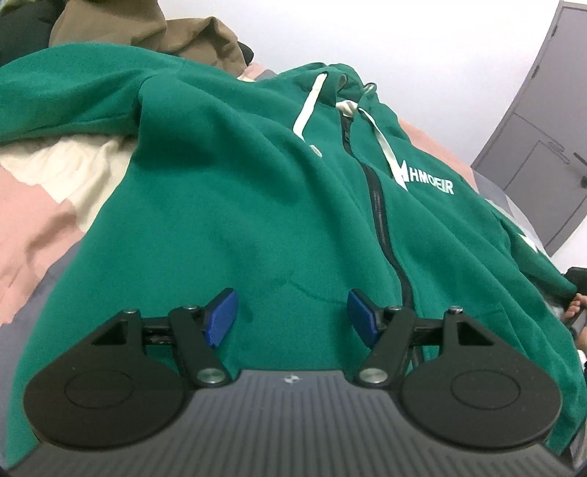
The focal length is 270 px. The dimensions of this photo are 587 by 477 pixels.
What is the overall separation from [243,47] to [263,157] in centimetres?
43.5

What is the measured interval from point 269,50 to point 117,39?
1.317 m

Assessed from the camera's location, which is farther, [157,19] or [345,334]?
[157,19]

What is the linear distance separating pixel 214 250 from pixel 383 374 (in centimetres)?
14.6

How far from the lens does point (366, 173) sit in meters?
0.291

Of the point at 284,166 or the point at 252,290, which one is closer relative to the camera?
the point at 252,290

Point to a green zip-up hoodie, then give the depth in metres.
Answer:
[228,205], 0.213 metres

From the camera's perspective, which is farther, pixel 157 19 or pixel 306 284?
pixel 157 19

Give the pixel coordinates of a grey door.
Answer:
(550, 146)

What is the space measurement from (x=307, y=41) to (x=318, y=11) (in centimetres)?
20.0

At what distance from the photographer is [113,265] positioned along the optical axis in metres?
0.146

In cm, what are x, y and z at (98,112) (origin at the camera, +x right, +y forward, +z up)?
(-18.2, 18.5, 11.5)

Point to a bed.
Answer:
(40,217)

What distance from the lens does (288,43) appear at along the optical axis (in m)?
1.266

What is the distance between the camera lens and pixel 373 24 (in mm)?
1130

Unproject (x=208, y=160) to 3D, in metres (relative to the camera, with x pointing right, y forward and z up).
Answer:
(-0.074, 0.221, 0.065)

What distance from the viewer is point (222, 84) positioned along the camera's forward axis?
26.2 cm

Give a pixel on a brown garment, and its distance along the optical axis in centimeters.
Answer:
[154,29], 29.2 centimeters

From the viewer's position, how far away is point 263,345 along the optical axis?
148 millimetres

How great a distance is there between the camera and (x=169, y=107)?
0.607 ft

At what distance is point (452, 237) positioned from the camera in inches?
9.87
